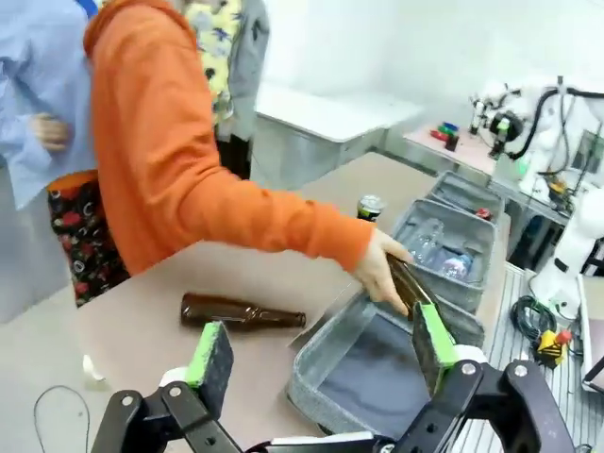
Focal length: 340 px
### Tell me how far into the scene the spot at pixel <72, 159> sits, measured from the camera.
0.678 m

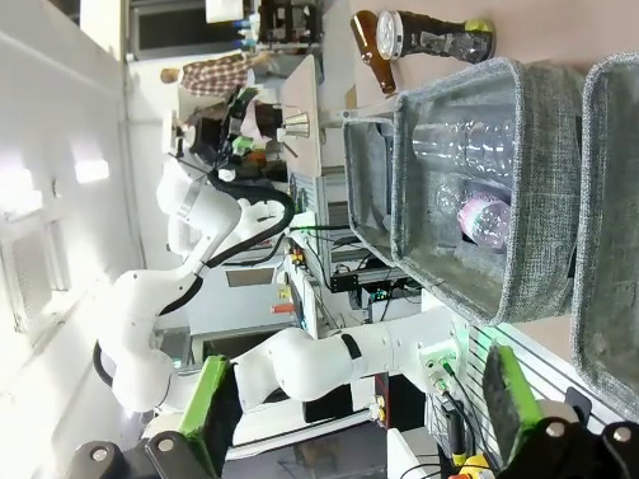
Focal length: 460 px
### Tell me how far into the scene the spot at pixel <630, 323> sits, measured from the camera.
0.298 m

